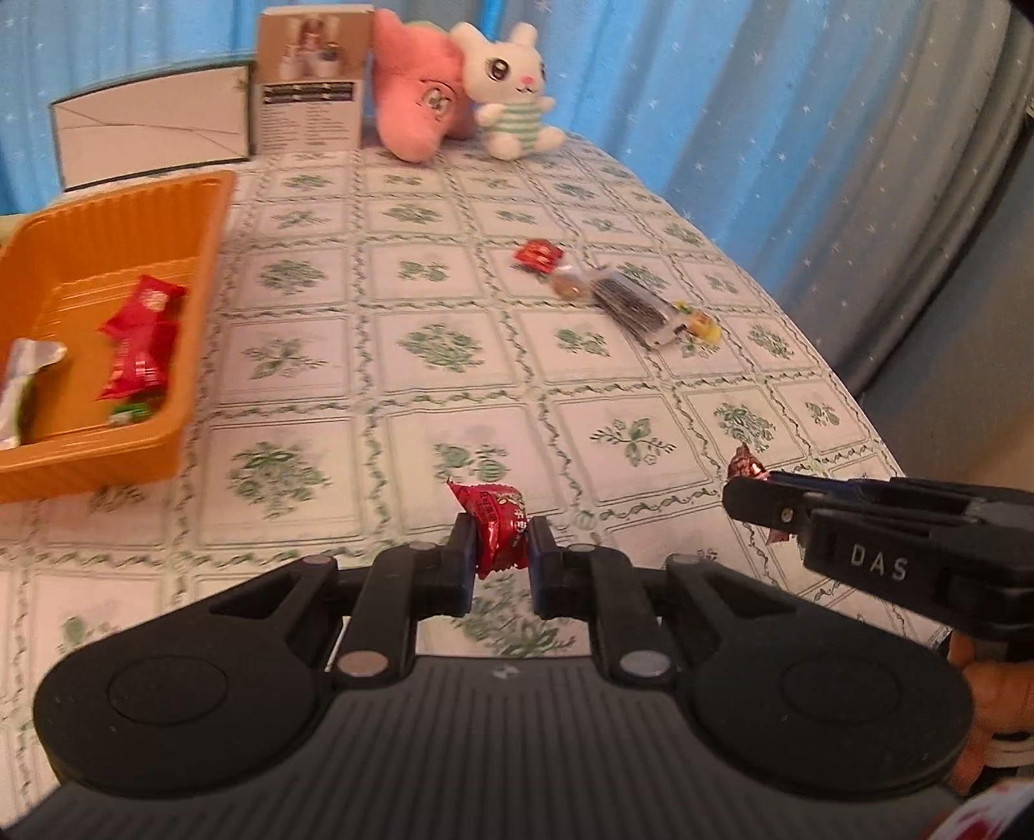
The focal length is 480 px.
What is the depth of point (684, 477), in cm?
27.7
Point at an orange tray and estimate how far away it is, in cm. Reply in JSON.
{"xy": [214, 212], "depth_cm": 26.2}
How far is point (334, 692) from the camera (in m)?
0.054
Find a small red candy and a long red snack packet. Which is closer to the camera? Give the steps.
Small red candy: pixel (536, 254), depth ≈ 38.9 cm
Long red snack packet: pixel (138, 342), depth ≈ 21.8 cm
Depths: 21.8 < 38.9
Closer to the camera: long red snack packet
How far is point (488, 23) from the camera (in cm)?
58.4
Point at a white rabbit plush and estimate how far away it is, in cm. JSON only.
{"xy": [515, 90], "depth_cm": 49.3}
